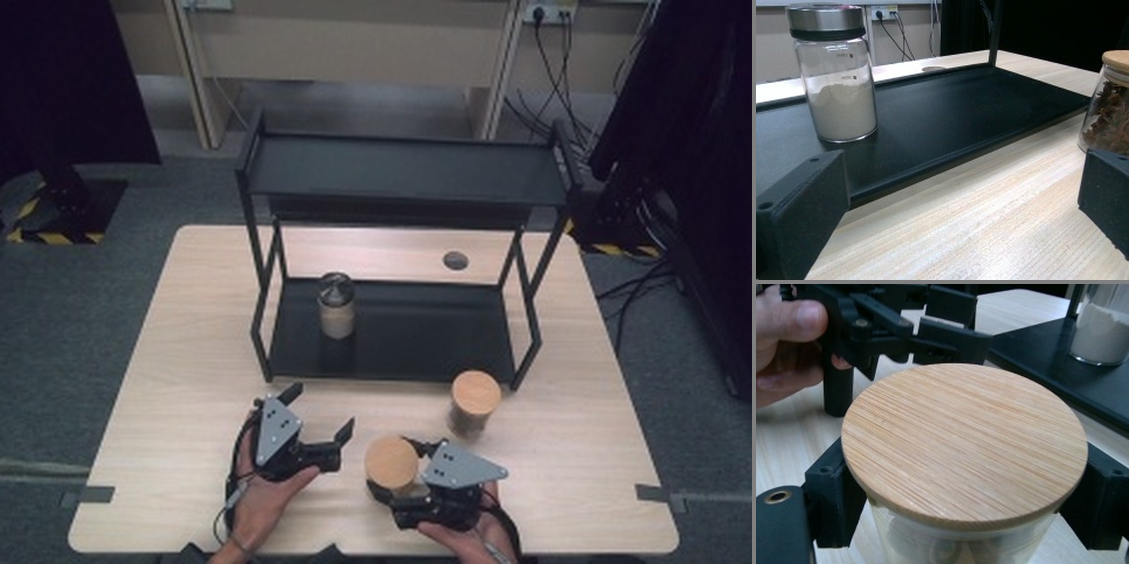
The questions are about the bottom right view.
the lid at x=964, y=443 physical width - 5.9 centimetres
